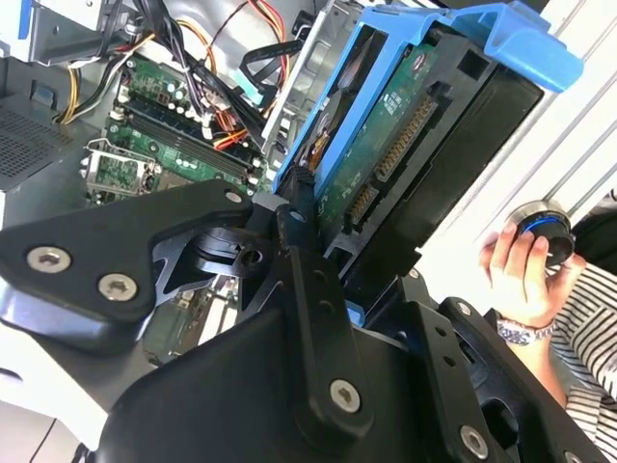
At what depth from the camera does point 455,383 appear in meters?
0.08

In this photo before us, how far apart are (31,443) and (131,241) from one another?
1.60 metres

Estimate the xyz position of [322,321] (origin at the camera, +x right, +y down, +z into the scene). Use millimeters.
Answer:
(3, 18, 76)

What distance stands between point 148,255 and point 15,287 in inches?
0.90

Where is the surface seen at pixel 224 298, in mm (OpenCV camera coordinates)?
(-112, 94, 522)

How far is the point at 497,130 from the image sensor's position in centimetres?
9.5

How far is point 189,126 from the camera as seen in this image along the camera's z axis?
382 millimetres

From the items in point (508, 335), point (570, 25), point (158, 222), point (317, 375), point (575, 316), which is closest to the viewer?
point (317, 375)

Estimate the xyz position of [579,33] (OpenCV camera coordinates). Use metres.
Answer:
(0.259, -0.187, 0.359)

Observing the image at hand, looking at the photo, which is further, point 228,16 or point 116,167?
point 116,167

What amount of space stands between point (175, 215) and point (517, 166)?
43.8cm

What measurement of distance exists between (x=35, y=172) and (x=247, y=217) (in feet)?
0.97

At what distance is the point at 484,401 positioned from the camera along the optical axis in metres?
0.10

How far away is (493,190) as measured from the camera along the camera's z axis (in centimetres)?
44.6

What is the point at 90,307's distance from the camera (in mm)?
60

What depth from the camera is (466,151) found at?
0.10m

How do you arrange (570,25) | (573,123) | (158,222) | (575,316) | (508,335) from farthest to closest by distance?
(575,316) > (508,335) > (573,123) > (570,25) > (158,222)

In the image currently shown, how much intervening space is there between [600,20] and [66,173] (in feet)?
1.73

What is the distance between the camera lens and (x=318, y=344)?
0.07 metres

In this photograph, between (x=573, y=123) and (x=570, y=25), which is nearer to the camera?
(x=570, y=25)

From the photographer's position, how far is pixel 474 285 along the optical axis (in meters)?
0.52

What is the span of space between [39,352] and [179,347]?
1.366ft
